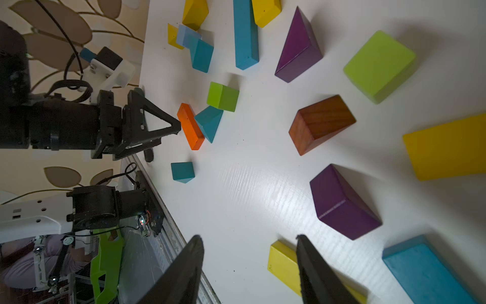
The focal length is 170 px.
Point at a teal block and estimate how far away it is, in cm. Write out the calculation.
Position in the image: (208, 118)
Opposite edges: (194, 118), (217, 126)
Apparent span = sqrt((217 - 194)**2 + (126 - 118)**2) = 24 px
Physical span ~ 3.9 cm
Depth = focal length * physical span / apparent span = 170 * 3.9 / 24 = 27.6 cm
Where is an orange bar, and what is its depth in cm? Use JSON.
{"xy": [195, 136], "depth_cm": 29.4}
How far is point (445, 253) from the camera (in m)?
0.113
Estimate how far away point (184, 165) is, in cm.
31.0
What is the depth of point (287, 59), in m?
0.157
